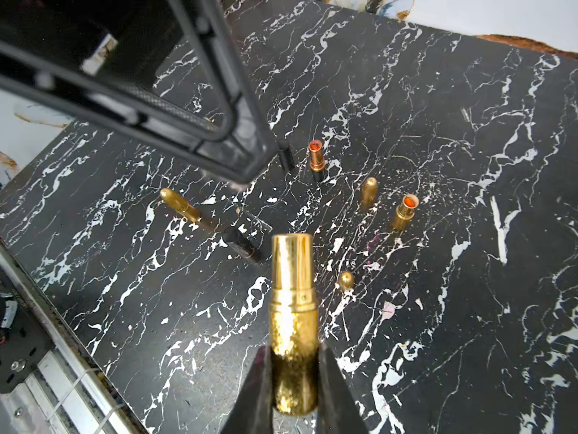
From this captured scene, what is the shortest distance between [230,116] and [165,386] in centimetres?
32.4

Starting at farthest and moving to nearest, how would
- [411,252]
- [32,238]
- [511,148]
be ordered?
[32,238] → [511,148] → [411,252]

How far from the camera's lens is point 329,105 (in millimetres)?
403

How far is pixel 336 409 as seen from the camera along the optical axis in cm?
6.2

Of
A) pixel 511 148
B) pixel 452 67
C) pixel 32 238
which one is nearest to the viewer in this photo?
pixel 511 148

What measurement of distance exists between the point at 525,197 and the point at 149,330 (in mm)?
495

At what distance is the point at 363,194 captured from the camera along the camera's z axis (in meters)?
0.316

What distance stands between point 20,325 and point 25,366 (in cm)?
5.7

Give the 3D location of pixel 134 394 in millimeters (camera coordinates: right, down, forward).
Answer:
(-181, 194, 291)

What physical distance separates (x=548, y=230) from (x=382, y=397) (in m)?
0.260

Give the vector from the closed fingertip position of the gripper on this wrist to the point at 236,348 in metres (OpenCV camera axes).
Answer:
(-0.065, 0.093, 0.193)

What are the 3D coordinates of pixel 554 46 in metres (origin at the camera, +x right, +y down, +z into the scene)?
(0.419, -0.250, 0.370)

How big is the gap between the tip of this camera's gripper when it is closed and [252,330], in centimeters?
21.6

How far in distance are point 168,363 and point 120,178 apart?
299 millimetres

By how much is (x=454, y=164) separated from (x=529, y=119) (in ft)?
0.400

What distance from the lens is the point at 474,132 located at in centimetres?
33.4

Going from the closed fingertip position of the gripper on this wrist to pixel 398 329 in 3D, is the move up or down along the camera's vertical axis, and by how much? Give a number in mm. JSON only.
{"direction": "down", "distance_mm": 64}

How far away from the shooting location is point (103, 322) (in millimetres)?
333

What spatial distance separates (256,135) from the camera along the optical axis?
0.079 meters

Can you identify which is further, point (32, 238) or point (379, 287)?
point (32, 238)

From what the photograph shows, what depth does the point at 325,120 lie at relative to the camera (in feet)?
1.288

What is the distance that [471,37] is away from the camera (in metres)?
0.400

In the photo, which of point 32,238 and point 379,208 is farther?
point 32,238

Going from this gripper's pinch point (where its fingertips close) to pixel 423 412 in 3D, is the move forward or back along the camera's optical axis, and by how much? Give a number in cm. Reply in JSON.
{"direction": "forward", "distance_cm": 13.6}

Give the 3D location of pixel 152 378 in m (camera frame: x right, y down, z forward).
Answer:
(-0.161, 0.178, 0.293)

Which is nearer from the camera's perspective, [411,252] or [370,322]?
[370,322]

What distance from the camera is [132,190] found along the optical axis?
0.414 meters
